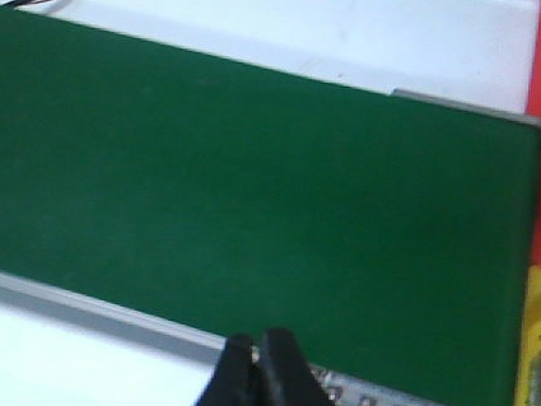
sensor-to-spot at (94, 326) distance:
343 millimeters
spatial distance the spot at (382, 131) to the spot at (94, 326):
187 millimeters
closest to lens, the spot at (279, 64) or the spot at (250, 401):
the spot at (250, 401)
the spot at (499, 271) depth estimate:
282 millimeters
closest between the spot at (481, 397) and the spot at (382, 131):
the spot at (481, 397)
depth at the spot at (326, 332):
270 millimeters
the spot at (326, 332) / the spot at (481, 397) distance:
67 millimeters
the spot at (279, 64) → the spot at (250, 401) length:
354 millimeters
